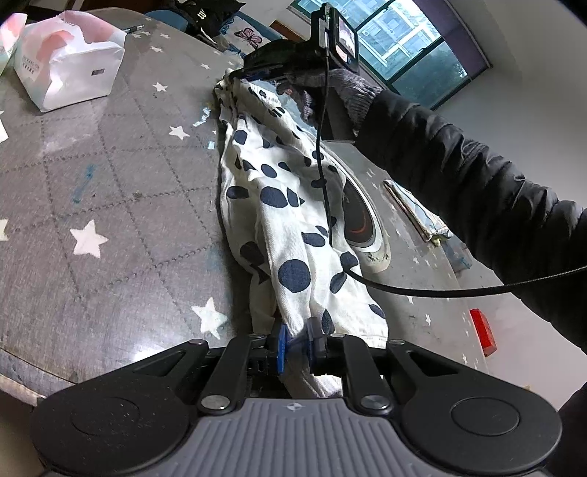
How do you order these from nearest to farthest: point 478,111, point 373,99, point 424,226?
point 373,99, point 424,226, point 478,111

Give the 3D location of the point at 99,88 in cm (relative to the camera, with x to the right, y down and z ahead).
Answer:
(-18.5, -15.9, 16.8)

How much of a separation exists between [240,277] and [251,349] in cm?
10.6

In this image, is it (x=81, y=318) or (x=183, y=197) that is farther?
(x=183, y=197)

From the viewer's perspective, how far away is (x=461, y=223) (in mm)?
262

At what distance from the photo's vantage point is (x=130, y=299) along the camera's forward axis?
0.13 meters

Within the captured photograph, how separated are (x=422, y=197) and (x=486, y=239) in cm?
9.1

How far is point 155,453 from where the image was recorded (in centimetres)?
3.8

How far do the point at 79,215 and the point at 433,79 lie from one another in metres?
3.54

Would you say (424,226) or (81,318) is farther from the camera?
(424,226)

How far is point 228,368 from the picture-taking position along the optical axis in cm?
7.7

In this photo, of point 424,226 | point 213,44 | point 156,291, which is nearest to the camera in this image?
point 156,291

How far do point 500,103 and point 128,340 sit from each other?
11.074 ft

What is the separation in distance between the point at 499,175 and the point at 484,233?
0.07m

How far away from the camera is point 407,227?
0.62 m

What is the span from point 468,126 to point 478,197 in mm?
2945

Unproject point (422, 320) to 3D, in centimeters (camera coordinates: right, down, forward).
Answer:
(19.6, 9.9, 38.4)

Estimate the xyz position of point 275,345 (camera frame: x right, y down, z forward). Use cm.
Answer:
(-0.8, 3.6, 10.8)

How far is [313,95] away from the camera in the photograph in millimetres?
292

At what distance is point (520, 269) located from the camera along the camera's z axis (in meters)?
0.21

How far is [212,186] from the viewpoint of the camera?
0.23 meters

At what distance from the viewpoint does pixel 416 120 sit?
0.25 metres

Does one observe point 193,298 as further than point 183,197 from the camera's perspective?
No
